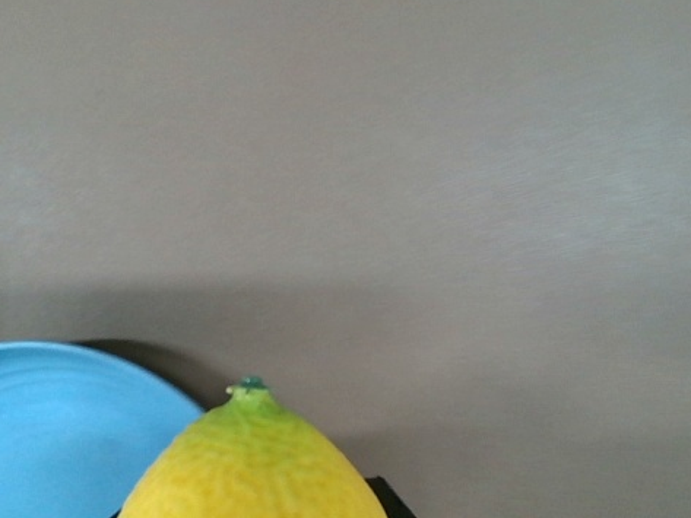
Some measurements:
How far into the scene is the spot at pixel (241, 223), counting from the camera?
around 9.0 in
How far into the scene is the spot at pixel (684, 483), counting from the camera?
around 8.7 in
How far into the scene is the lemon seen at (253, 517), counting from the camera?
around 3.9 in
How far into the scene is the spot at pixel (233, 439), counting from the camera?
around 4.6 in
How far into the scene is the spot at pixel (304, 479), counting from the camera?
around 4.3 in
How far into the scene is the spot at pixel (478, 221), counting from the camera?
around 8.8 in
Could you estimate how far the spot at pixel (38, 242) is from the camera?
around 9.1 in
